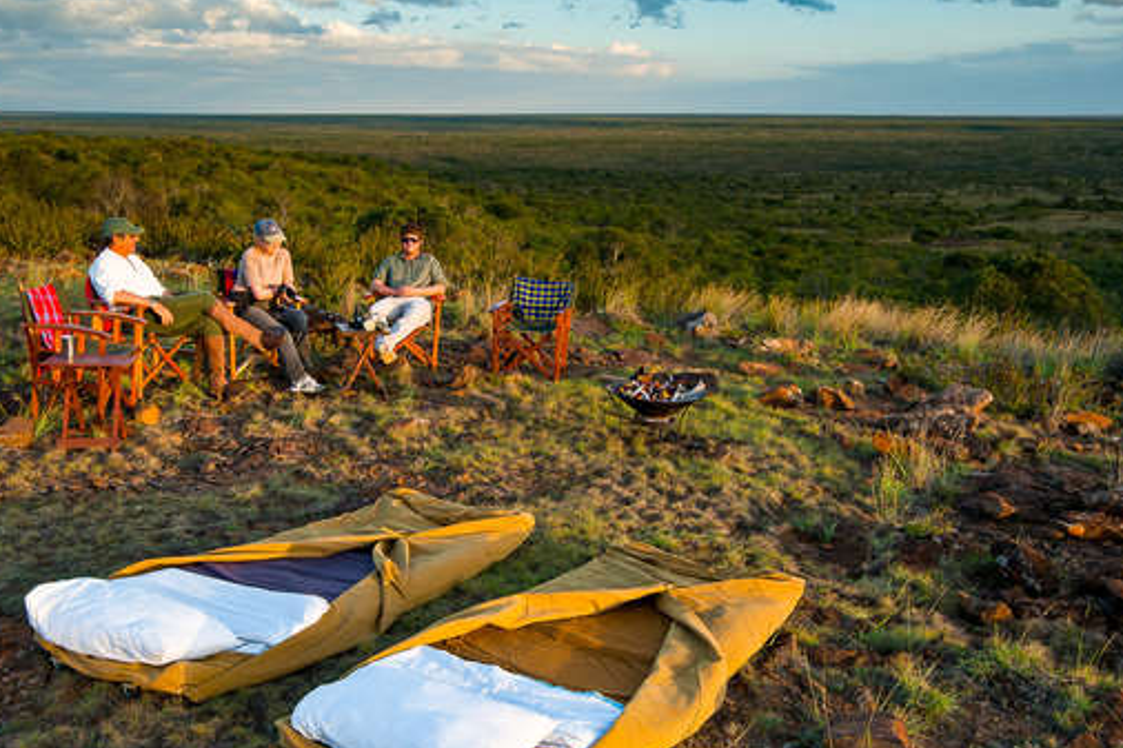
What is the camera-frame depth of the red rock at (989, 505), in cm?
494.1
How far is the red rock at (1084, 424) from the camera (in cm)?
663.7
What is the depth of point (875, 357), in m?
8.602
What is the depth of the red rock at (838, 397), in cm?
687.9
